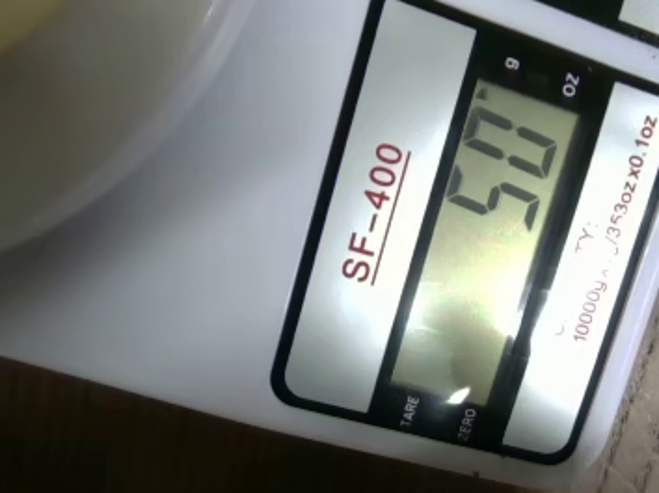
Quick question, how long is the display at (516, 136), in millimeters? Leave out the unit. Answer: 52
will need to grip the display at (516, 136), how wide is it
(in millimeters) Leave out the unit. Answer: 18
